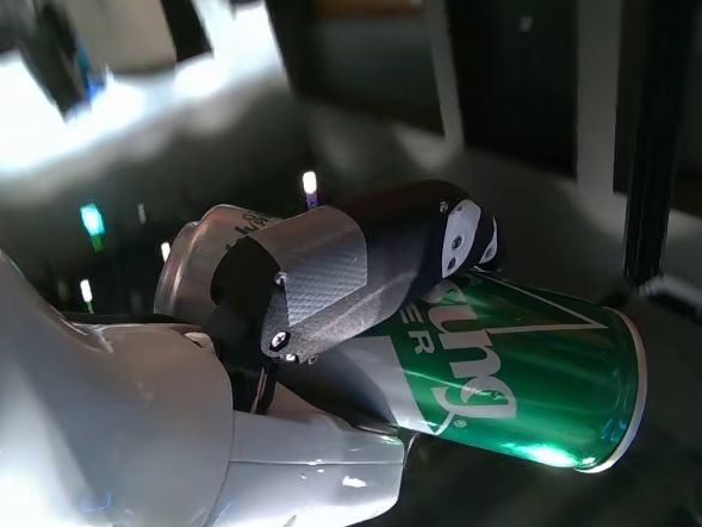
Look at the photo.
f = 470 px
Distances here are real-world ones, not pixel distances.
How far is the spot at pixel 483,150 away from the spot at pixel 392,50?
about 123.9 cm

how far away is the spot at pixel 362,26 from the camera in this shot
about 392.1 cm

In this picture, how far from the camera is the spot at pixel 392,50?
about 380.0 cm

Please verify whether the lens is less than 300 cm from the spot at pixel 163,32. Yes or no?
yes

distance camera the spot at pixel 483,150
about 325.7 cm

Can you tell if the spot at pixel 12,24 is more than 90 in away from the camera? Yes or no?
no

